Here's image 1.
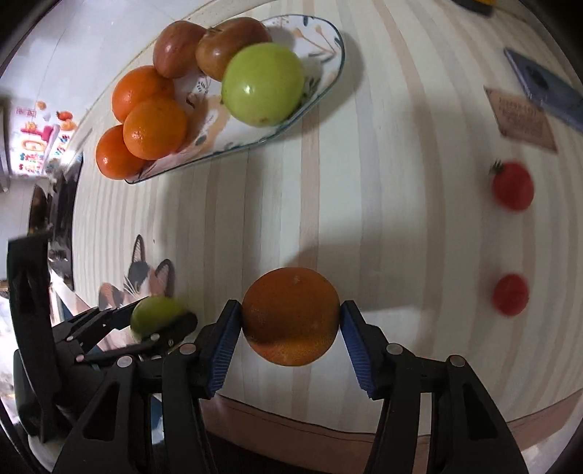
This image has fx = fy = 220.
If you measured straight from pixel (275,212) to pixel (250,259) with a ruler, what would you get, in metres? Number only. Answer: 0.038
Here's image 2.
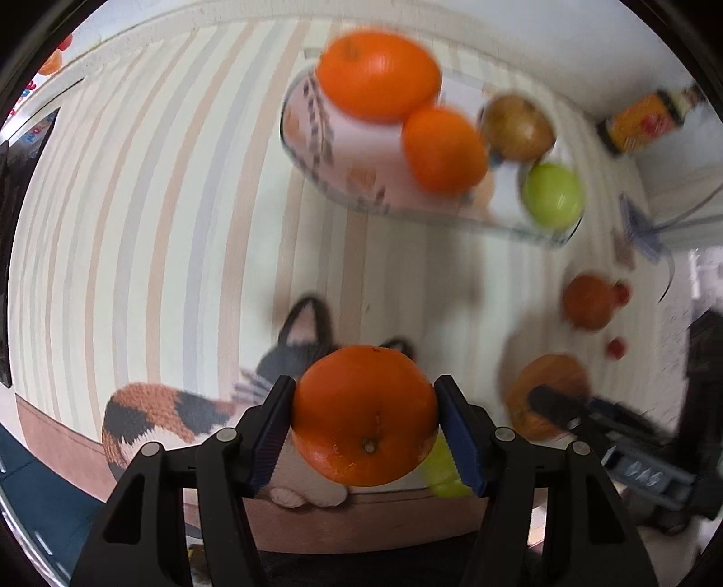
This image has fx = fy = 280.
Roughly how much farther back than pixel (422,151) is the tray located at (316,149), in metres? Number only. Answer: 0.032
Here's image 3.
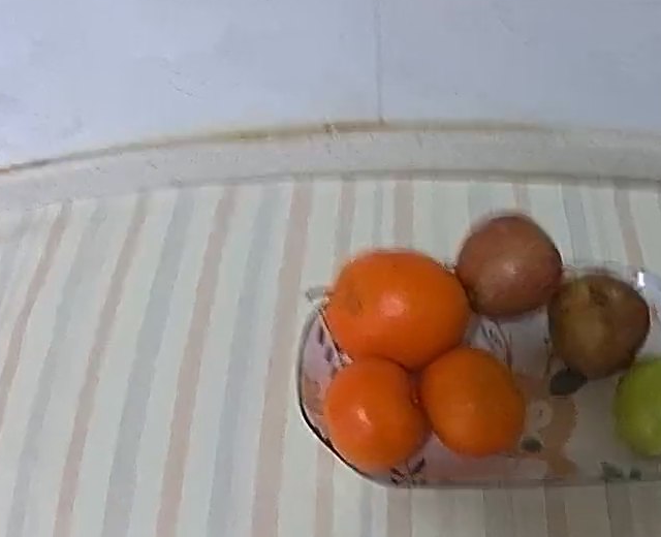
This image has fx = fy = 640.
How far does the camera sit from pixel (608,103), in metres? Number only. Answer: 0.455
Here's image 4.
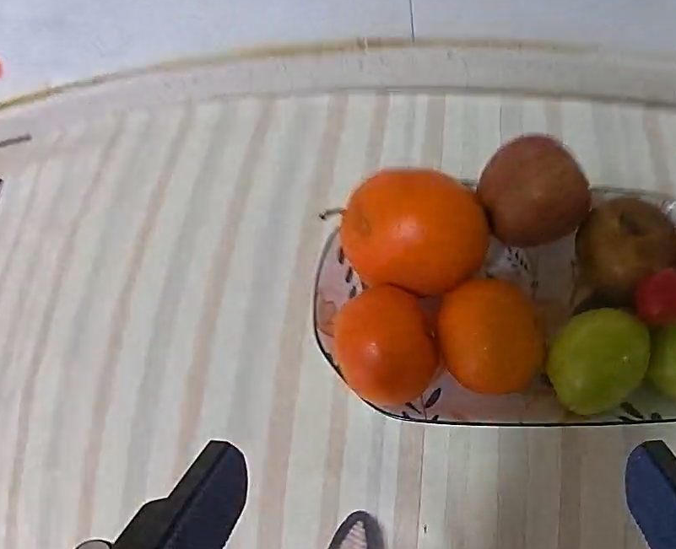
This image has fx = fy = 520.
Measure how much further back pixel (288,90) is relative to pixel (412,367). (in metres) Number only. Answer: 0.178
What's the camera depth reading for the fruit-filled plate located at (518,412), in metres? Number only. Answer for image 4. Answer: 0.264
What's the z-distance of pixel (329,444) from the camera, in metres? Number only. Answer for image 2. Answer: 0.086
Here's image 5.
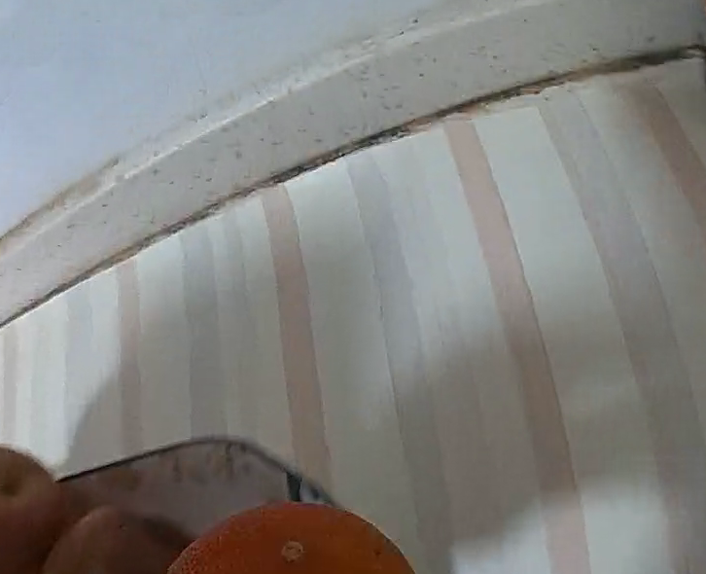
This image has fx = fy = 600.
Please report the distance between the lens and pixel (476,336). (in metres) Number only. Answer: 0.201
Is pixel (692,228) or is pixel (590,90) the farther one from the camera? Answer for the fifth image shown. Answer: pixel (590,90)
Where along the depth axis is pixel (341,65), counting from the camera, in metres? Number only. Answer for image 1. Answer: 0.105
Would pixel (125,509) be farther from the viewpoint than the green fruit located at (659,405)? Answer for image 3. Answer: yes
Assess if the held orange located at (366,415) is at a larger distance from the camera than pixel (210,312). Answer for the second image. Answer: no
